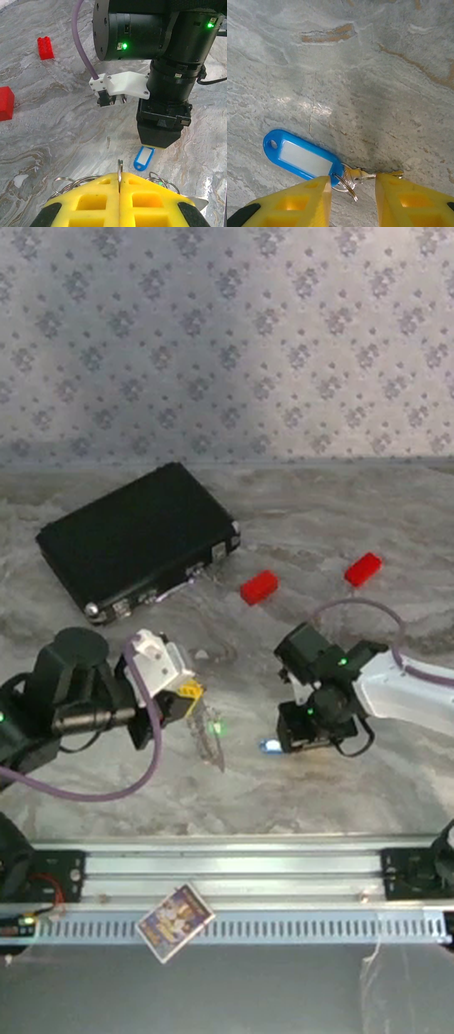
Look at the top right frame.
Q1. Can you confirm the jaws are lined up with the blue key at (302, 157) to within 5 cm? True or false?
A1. True.

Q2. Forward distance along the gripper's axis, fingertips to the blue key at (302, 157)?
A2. Looks like 1.5 cm.

